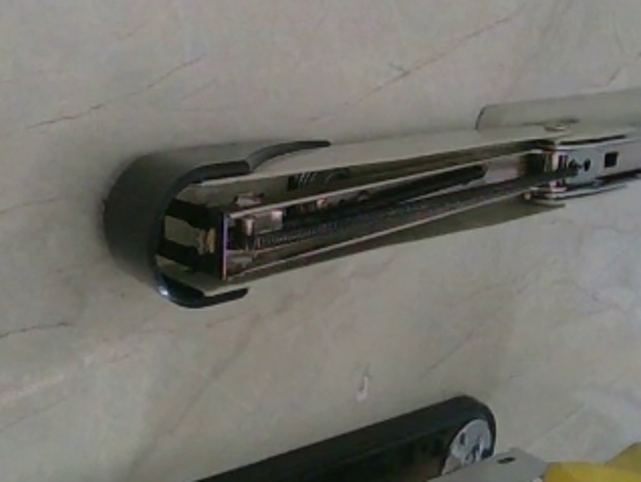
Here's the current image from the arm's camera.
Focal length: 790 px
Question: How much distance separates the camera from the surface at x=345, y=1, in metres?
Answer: 0.196 metres

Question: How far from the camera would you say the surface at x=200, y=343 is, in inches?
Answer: 7.4 inches

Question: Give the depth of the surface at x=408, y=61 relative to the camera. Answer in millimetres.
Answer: 219 millimetres

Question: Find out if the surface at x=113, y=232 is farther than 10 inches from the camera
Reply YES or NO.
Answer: NO

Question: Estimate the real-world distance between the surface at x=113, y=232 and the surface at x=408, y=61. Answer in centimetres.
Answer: 10.3 centimetres

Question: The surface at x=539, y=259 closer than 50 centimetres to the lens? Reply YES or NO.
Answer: YES

